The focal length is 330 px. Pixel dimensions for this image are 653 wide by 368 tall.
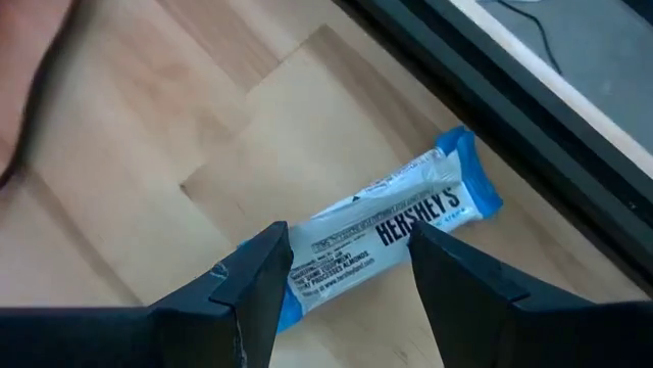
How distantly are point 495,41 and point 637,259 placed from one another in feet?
0.292

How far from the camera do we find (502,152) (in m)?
0.123

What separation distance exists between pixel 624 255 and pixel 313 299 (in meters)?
0.110

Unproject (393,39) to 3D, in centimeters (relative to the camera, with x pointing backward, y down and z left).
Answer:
(-12.8, -5.5, -2.6)

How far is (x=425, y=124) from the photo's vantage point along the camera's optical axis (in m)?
0.128

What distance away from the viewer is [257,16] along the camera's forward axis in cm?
13.6

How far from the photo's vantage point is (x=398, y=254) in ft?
0.374

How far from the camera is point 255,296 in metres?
0.068

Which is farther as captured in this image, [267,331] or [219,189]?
[219,189]

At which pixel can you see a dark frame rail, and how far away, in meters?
(531, 113), 0.111 meters

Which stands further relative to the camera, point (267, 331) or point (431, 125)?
point (431, 125)

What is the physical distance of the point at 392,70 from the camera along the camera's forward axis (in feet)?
0.432

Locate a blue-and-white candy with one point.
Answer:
[383, 230]

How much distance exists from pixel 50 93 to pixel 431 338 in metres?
0.176

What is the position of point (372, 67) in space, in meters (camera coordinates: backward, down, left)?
(-0.132, -0.045, -0.019)

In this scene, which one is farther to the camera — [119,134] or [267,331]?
[119,134]

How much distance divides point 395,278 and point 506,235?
0.144 ft

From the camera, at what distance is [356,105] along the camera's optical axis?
0.130m

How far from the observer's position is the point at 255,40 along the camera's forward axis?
5.31 inches
